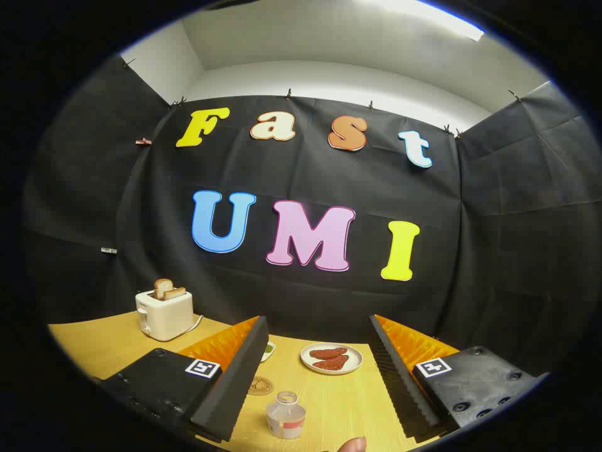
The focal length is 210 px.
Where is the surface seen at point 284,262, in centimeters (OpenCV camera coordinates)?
(-7.0, 16.8, 82.9)

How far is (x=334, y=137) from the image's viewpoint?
0.947 m

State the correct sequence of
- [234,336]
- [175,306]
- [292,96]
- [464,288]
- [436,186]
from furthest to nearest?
[292,96] > [436,186] > [464,288] > [175,306] > [234,336]

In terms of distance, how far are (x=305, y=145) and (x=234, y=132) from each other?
41.2cm

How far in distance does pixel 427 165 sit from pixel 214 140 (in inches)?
45.46

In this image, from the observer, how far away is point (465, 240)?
74.9 centimetres

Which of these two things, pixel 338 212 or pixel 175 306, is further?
pixel 338 212

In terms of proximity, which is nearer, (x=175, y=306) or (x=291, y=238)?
(x=175, y=306)

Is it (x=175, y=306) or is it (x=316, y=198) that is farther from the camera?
(x=316, y=198)

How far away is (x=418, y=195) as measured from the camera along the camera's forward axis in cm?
85.0

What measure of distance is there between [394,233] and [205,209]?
0.864 metres

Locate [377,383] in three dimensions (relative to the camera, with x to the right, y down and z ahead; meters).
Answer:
(0.196, 0.500, 0.370)

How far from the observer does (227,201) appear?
0.894m

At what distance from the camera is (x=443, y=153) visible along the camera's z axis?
0.889 meters

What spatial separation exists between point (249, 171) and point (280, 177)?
0.522ft

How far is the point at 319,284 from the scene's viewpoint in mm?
805

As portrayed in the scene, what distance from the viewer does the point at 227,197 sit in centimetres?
89.8

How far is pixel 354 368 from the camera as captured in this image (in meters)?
0.433

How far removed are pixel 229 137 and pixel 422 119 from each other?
3.956 ft

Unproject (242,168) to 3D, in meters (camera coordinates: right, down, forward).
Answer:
(-0.280, -0.313, 0.921)

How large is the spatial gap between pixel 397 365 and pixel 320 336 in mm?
839

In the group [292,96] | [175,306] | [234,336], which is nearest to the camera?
[234,336]

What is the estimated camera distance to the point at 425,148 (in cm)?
90.4
